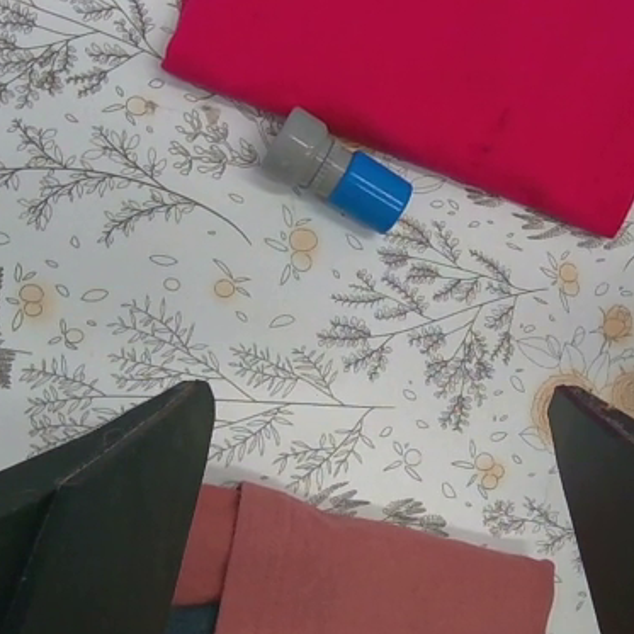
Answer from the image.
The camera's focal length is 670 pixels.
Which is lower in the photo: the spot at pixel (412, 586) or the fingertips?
The spot at pixel (412, 586).
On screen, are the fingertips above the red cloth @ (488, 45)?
No.
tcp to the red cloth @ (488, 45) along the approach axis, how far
23.2 cm.
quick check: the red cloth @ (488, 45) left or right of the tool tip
Right.
